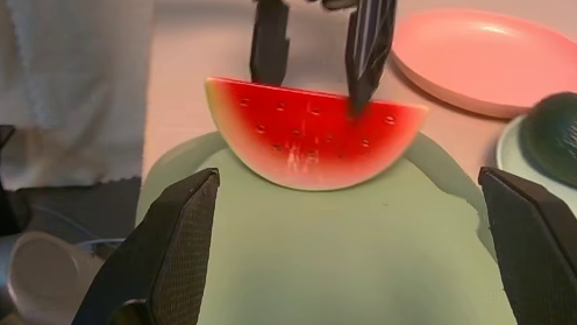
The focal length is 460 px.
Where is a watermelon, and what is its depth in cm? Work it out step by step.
Location: (298, 139)
Opposite edges: (217, 127), (402, 153)
Apparent size = √((402 - 217)² + (153 - 127)²) = 187 px
Real size ≈ 11.1 cm
Distance = focal length · real size / apparent size = 460 · 11.1 / 187 = 27.3 cm
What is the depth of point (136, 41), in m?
0.97
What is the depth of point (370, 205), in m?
0.28
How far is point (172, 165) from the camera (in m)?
0.30
